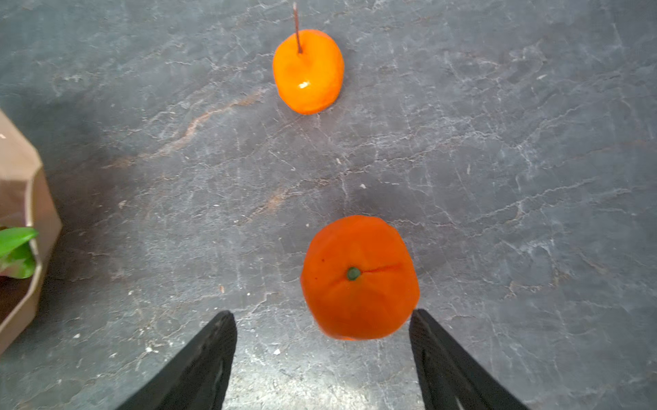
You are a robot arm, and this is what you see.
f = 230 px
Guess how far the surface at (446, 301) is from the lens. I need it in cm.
Approx. 17.1 cm
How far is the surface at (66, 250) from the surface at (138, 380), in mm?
Approx. 133 mm
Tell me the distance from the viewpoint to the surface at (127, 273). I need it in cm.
Approx. 20.6 cm
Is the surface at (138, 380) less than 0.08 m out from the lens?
No
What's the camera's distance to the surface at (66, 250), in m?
Approx. 0.217 m
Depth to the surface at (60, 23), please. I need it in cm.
Approx. 27.9 cm
